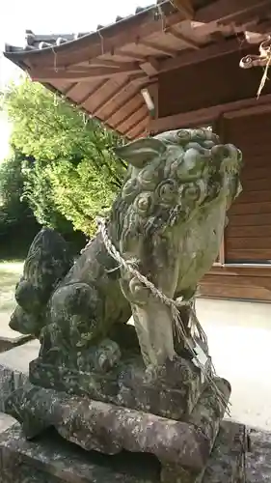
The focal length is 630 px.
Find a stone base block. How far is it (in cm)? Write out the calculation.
Pixel: (129, 384)
Edges: (29, 375), (201, 390)
Size in the image = sqrt((201 - 29)**2 + (390 - 375)**2) = 173 px
Real size ~ 52.6 cm
Distance = focal length * real size / size in the image = 630 * 52.6 / 173 = 191.5 cm
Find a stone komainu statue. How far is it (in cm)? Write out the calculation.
Pixel: (146, 236)
Edges: (47, 361), (225, 145)
Size in the image = sqrt((225 - 47)**2 + (361 - 145)**2) = 280 px
Real size ~ 85.5 cm
Distance = focal length * real size / size in the image = 630 * 85.5 / 280 = 192.4 cm
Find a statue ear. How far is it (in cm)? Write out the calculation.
Pixel: (141, 151)
Edges: (118, 156), (165, 146)
Size in the image = sqrt((165 - 118)**2 + (156 - 146)**2) = 48 px
Real size ~ 14.6 cm
Distance = focal length * real size / size in the image = 630 * 14.6 / 48 = 191.6 cm
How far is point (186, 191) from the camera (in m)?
1.853
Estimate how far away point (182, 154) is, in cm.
189.3
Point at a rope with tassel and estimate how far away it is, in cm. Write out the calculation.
Pixel: (168, 301)
Edges: (98, 218), (228, 413)
Size in the image = sqrt((228 - 98)**2 + (413 - 218)**2) = 234 px
Real size ~ 72.0 cm
Distance = focal length * real size / size in the image = 630 * 72.0 / 234 = 193.8 cm
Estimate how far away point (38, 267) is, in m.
2.163
